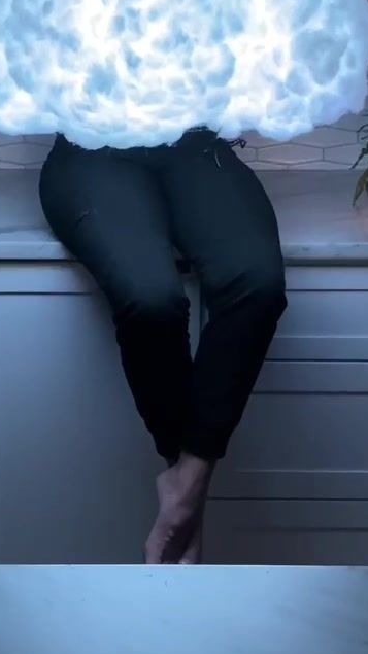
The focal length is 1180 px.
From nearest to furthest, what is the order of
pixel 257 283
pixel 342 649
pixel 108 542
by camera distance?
pixel 342 649 → pixel 257 283 → pixel 108 542

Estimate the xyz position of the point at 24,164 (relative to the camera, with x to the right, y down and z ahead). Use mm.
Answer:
(-353, -360, 2600)

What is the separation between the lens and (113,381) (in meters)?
2.18

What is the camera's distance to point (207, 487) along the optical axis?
2.02 m

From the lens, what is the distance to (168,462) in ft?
6.87

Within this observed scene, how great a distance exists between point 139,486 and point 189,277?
0.43 metres

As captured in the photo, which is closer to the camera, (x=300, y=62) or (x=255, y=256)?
(x=300, y=62)

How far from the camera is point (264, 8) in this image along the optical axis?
34.8 inches

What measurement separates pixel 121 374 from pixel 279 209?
0.46m

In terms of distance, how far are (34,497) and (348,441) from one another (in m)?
0.61

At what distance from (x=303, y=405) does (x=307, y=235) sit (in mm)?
317

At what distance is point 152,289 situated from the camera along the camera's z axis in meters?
1.91

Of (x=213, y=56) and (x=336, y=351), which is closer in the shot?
(x=213, y=56)

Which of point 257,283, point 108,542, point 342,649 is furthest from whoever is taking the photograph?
point 108,542

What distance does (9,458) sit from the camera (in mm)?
2229

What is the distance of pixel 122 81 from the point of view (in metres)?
0.90

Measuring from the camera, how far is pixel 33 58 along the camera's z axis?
908 mm

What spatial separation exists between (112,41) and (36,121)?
4.0 inches

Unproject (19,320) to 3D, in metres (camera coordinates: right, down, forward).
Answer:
(-0.30, -0.01, 2.14)

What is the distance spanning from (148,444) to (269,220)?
0.49 meters

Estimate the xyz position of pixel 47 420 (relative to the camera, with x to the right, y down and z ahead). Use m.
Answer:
(-0.25, 0.18, 2.20)

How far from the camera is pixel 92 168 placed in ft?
6.75

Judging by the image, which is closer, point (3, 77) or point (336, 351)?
point (3, 77)
